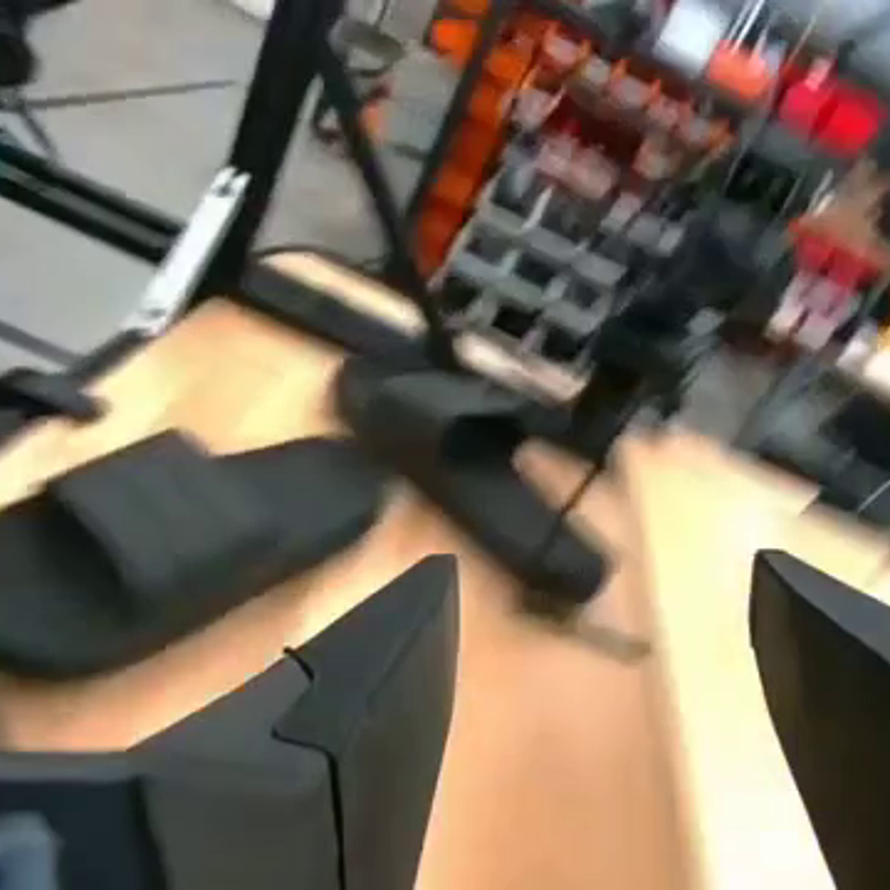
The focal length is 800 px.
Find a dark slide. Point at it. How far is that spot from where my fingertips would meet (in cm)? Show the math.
Where the fingertips would meet: pixel (603, 586), depth ≈ 10.9 cm
Dark slide: pixel (156, 535), depth ≈ 35.6 cm
Ahead = object depth − fingertip depth = 35.6 − 10.9 = 24.7 cm
Right of the fingertips ≈ -17.5 cm
Down from the fingertips ≈ 2.0 cm
Distance = √(ahead² + right² + down²) = √(24.7² + (-17.5)² + 2.0²) = 30.3 cm
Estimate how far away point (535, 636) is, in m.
0.499
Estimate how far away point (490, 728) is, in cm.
42.3
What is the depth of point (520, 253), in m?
2.208
